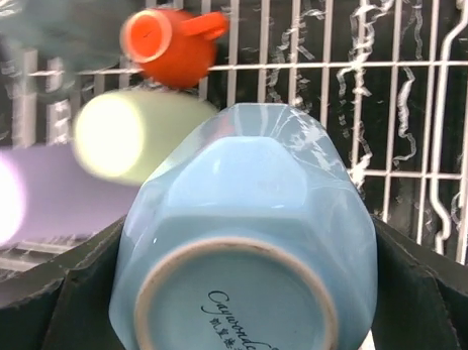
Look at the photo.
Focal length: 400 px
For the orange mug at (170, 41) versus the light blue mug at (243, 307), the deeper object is the orange mug.
